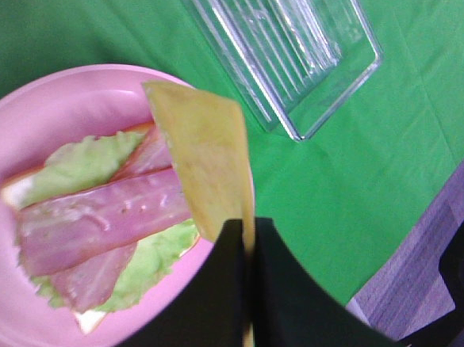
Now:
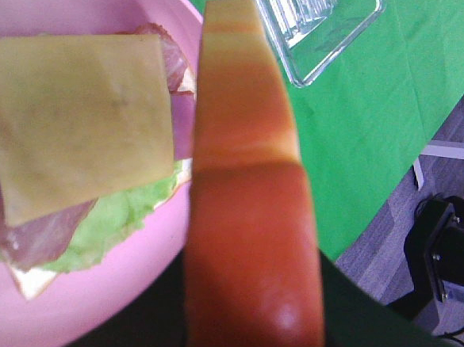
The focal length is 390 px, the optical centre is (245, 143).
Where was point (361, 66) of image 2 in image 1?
[373, 105]
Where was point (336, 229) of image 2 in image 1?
[361, 258]
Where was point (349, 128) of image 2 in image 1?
[366, 163]
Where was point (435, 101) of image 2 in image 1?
[462, 124]
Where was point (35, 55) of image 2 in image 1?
[81, 151]
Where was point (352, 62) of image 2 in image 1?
[363, 102]
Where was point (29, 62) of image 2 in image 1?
[78, 158]
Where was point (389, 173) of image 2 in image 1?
[414, 200]
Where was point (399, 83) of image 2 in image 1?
[418, 114]
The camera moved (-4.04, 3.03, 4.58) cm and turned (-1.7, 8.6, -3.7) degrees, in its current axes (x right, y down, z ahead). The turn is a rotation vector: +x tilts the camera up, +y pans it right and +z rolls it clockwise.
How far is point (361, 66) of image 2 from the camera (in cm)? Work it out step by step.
Same point in image 1: (373, 105)
Lens distortion: small
Without the rotation = (373, 105) rotated by (1.7, -8.6, 3.7) degrees = (314, 101)
Shift in x = 314 - 361 = -47 px
Pixels from centre = 314 - 245 = 69 px
Depth = (focal length * move right - pixels from centre * move ahead) / shift = (390 * (-4.04) - 69 * 4.58) / (-47) = (-1575.6 - 316.02) / (-47) = -1891.62 / (-47) = 40.2 cm
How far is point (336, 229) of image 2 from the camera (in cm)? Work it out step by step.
Same point in image 1: (361, 258)
Lens distortion: small
Without the rotation = (361, 258) rotated by (1.7, -8.6, 3.7) degrees = (292, 247)
Shift in x = 292 - 336 = -44 px
Pixels from centre = 292 - 245 = 47 px
Depth = (focal length * move right - pixels from centre * move ahead) / shift = (390 * (-4.04) - 47 * 4.58) / (-44) = (-1575.6 - 215.26) / (-44) = -1790.86 / (-44) = 40.7 cm
